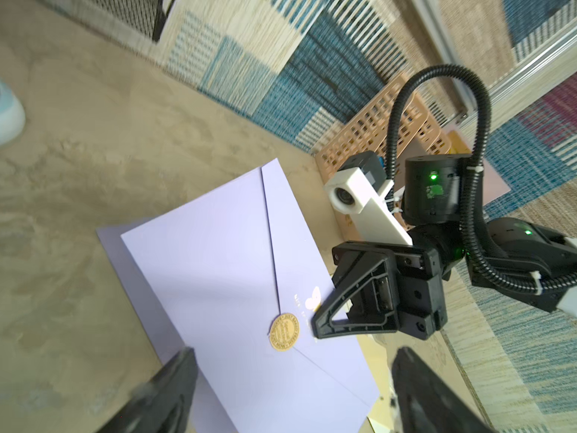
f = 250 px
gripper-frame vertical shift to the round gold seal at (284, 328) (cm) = 6.7 down
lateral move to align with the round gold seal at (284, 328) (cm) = 1.1 left
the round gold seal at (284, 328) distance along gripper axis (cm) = 7.0
